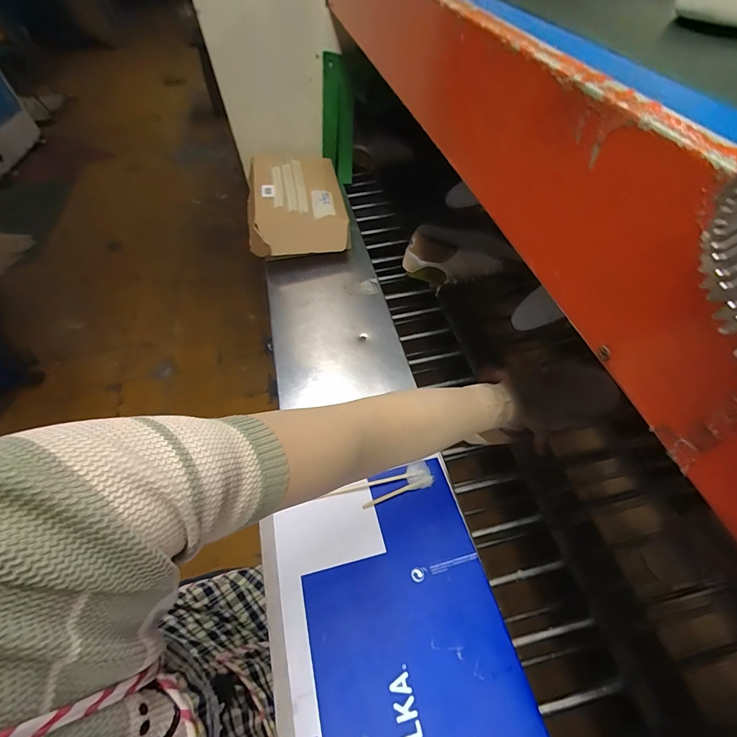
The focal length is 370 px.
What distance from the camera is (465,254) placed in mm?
806

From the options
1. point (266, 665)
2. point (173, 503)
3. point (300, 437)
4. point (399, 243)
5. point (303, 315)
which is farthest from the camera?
point (399, 243)

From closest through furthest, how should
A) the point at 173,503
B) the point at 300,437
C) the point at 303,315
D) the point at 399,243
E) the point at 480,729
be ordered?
the point at 173,503 → the point at 300,437 → the point at 480,729 → the point at 303,315 → the point at 399,243

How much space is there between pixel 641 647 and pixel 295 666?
1.961 ft

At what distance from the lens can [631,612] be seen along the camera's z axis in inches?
25.59

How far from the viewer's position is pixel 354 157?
1.182 meters

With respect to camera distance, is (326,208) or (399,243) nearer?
(326,208)

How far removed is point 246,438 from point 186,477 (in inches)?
2.06

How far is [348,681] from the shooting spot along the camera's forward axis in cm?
39.8

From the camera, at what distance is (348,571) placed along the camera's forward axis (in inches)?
18.23

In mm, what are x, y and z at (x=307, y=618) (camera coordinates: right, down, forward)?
(-71, 290, 431)

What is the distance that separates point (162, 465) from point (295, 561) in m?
0.335

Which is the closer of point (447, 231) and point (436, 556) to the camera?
point (436, 556)

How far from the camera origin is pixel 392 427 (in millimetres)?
346

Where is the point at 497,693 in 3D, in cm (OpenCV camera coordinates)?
(13.6, 34.2, 39.0)

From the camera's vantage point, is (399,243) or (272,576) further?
(399,243)

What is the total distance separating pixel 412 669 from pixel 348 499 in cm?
20.0

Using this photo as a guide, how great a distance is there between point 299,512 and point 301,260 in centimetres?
57.1

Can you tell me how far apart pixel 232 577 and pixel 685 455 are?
53.7 centimetres

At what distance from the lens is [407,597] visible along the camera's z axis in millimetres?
446

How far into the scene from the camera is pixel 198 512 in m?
0.203

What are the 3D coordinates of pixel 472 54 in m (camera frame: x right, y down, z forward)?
(0.157, -0.472, 0.557)

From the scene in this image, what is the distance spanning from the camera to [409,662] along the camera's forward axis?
408 mm
